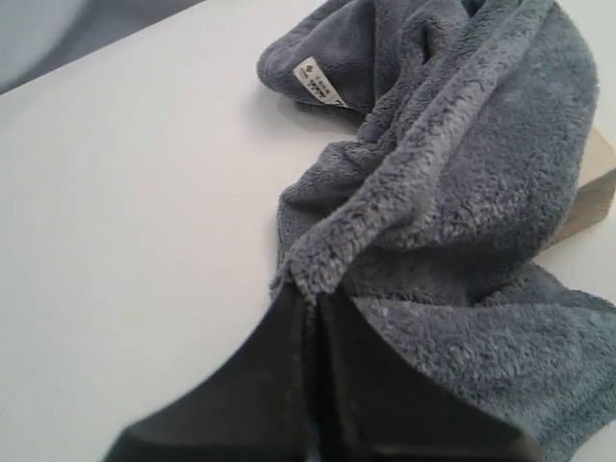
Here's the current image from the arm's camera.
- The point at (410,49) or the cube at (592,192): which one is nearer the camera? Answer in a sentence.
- Checking the point at (410,49) against the cube at (592,192), the one with less depth is the cube at (592,192).
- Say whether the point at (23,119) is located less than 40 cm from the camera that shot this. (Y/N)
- N
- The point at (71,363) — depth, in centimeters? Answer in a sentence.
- The point at (71,363) appears at a camera distance of 44.2 cm.
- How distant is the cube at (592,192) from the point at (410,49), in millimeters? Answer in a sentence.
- Measured in 3D, the distance from the point at (410,49) to the cube at (592,192) is 134 mm.
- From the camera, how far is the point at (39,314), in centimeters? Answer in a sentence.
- The range from the camera to the point at (39,314) is 48.4 cm.
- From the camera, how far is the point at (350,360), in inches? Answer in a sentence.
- Looking through the camera, the point at (350,360) is about 3.1 in away.
